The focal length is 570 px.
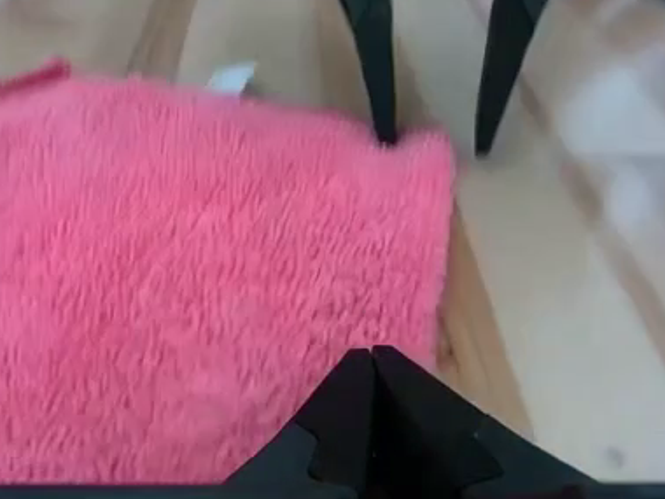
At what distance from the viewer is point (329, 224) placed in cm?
15.2

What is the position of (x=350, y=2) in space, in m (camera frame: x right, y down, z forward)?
(0.005, -0.075, 0.176)

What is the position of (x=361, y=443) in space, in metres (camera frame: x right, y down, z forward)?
(0.003, 0.023, 0.066)

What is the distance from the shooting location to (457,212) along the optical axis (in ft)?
0.539

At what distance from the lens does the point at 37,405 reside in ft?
0.365

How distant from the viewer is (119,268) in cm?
13.7

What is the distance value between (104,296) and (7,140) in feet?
0.247

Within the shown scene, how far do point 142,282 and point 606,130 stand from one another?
0.164m

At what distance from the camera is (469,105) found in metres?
0.210

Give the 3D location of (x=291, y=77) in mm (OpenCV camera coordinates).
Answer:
(-16, -66, 220)

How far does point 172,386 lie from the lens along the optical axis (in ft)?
0.381

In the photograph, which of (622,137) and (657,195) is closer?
(657,195)

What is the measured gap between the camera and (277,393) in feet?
0.380

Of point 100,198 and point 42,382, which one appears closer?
point 42,382

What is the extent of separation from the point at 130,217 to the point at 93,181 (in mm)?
20

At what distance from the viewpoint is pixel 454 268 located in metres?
0.147

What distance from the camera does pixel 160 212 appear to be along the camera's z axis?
153 mm

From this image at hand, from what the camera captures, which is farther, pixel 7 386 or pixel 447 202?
pixel 447 202

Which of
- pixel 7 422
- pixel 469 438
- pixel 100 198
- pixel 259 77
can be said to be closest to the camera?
pixel 469 438

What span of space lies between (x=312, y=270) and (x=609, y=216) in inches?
3.55

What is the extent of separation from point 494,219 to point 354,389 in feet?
0.308

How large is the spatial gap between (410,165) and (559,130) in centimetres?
6.2

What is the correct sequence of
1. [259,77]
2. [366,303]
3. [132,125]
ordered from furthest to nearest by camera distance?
[259,77], [132,125], [366,303]
